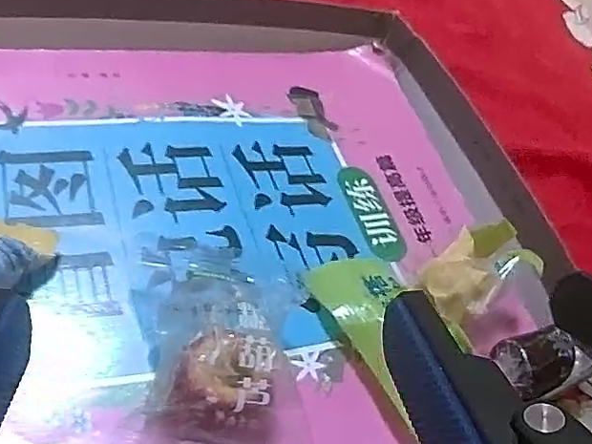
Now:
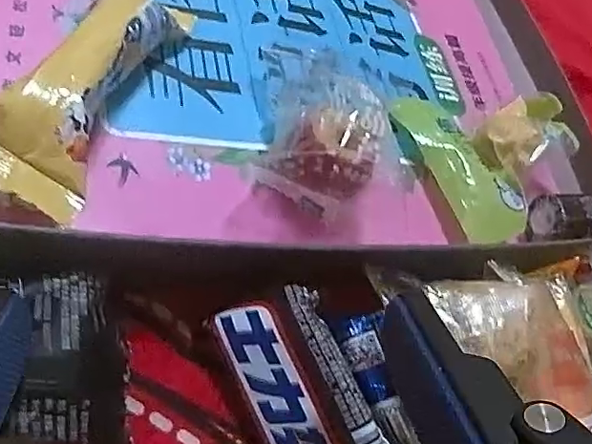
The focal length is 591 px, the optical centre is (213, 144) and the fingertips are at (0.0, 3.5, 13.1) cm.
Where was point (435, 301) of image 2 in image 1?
out of view
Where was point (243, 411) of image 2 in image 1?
out of view
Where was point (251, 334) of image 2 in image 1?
out of view
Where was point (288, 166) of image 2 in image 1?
[173, 410]
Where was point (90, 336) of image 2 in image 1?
out of view
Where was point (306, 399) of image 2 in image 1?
out of view
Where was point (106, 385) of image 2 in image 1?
out of view
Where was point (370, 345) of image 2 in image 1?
out of view
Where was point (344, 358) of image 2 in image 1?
out of view
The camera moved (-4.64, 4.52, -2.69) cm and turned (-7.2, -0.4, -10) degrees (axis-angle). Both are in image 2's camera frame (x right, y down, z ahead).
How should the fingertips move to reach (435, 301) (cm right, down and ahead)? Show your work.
Match in image 1: out of view, so can't triangulate
Depth by eye ≈ 14.8 cm
Right of the camera ≈ 6.0 cm
Down from the camera ≈ 4.3 cm
Offset = (right, down, depth) - fingertips = (6.0, 4.3, 14.8) - (0.0, 3.5, 13.1) = (6.0, 0.8, 1.7) cm
Between the fingers? no
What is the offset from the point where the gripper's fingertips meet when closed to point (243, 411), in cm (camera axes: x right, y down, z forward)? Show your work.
Match in image 1: out of view, so can't triangulate
Depth by eye ≈ 15.4 cm
Right of the camera ≈ 0.9 cm
Down from the camera ≈ 7.5 cm
Offset = (right, down, depth) - fingertips = (0.9, 7.5, 15.4) - (0.0, 3.5, 13.1) = (0.9, 4.0, 2.3) cm
Between the fingers? no
